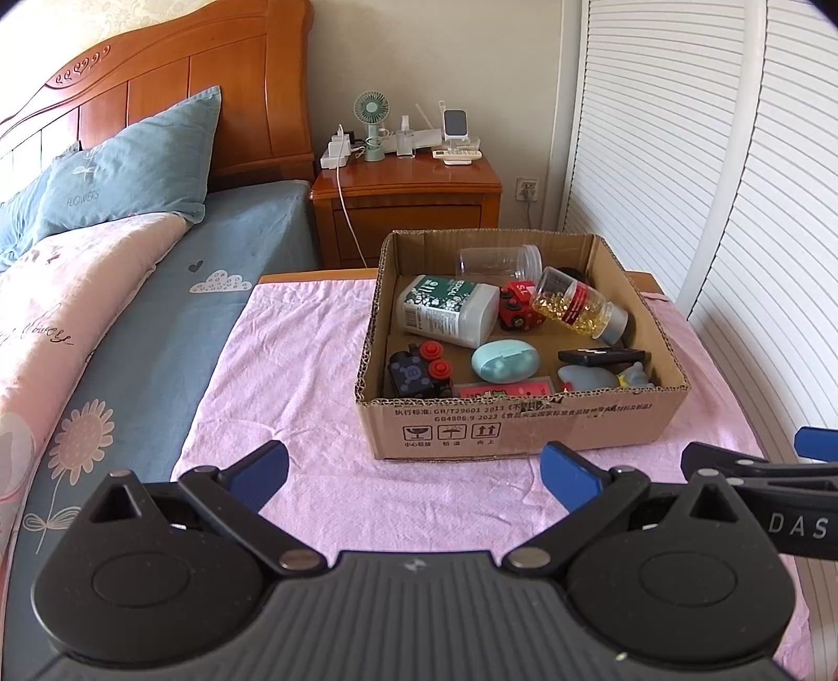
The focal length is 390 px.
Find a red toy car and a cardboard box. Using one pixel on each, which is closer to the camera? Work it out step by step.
Red toy car: pixel (516, 315), depth ≈ 36.9 cm
Cardboard box: pixel (455, 426), depth ≈ 26.5 cm
Comparison: 26.5 < 36.9
Closer to the camera: cardboard box
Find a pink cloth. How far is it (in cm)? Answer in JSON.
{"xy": [283, 379], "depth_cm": 37.2}
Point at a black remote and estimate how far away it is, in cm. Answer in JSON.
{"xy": [586, 355], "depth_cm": 29.8}
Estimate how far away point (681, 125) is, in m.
0.56
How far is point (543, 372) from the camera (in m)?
0.34
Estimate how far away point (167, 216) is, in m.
0.75
